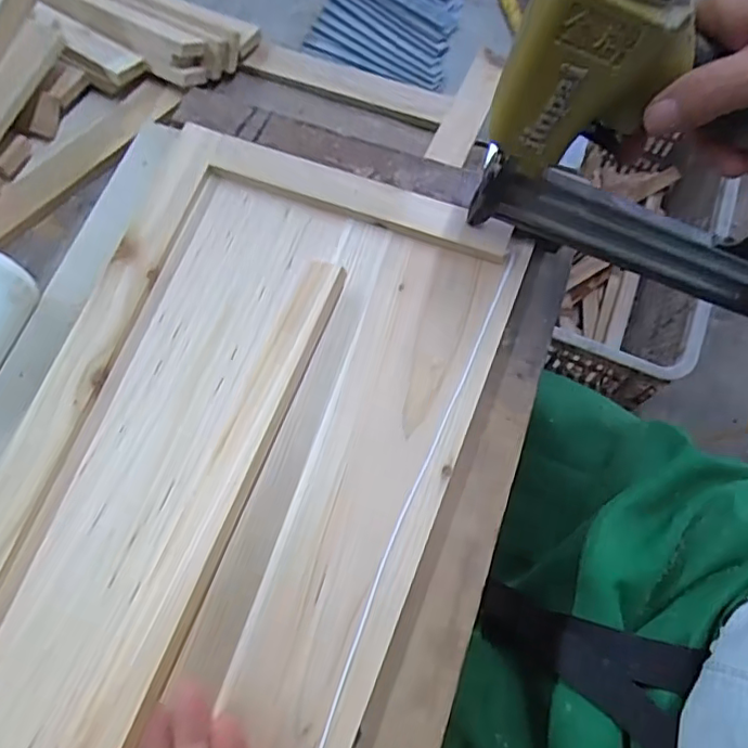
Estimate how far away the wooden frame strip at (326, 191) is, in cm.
40.6
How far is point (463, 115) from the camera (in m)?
0.45
